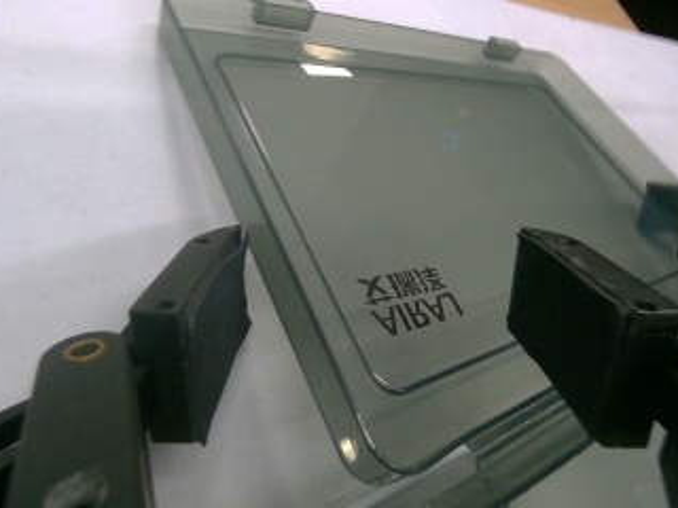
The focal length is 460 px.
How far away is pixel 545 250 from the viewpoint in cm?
8.7

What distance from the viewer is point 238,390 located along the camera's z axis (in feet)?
0.33

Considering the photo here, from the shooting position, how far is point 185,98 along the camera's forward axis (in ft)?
0.42

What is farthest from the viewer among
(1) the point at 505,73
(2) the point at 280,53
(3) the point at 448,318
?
(1) the point at 505,73

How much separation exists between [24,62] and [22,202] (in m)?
0.04

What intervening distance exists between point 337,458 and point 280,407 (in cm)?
1.7

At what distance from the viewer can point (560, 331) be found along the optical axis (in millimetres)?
81

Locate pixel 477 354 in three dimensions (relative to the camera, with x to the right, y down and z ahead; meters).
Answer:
(0.037, 0.027, 0.124)

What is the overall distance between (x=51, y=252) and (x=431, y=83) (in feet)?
0.51

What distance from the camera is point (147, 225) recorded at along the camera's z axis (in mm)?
106

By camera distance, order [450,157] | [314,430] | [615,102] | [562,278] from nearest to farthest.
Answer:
1. [562,278]
2. [314,430]
3. [450,157]
4. [615,102]

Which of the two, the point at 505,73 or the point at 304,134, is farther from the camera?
the point at 505,73

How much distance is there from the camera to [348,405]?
0.10m

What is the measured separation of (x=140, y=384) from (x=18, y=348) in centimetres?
4.1

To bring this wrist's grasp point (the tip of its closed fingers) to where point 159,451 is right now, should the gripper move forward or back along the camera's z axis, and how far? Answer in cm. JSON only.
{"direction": "back", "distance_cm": 2.5}

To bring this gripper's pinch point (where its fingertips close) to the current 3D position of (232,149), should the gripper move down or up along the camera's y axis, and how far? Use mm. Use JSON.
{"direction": "up", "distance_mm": 33}

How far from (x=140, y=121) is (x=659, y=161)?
0.28 m

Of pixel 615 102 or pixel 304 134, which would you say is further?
pixel 615 102

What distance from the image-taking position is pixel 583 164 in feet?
0.73

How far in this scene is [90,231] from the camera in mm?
100

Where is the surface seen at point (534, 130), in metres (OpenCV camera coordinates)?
(0.092, -0.058, 0.216)

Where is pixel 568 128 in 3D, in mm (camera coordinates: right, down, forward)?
(116, -64, 233)

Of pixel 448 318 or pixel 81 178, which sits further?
pixel 448 318

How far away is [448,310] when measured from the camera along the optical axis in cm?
12.9

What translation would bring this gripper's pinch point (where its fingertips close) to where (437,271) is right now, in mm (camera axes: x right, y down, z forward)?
(21, -1, 24)

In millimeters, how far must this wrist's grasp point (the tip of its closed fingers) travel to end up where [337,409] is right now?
32

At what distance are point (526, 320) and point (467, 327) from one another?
0.04m
